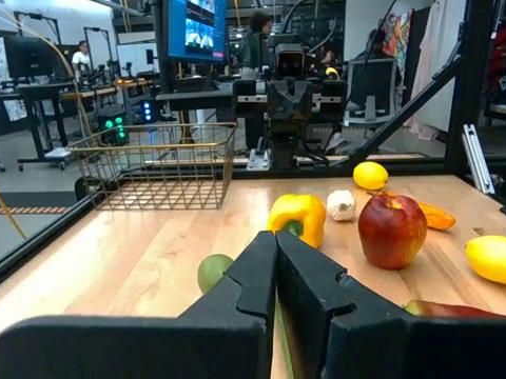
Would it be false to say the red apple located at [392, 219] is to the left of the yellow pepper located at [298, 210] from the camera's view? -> yes
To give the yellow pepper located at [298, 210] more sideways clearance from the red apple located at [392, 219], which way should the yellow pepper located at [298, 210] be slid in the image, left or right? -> left
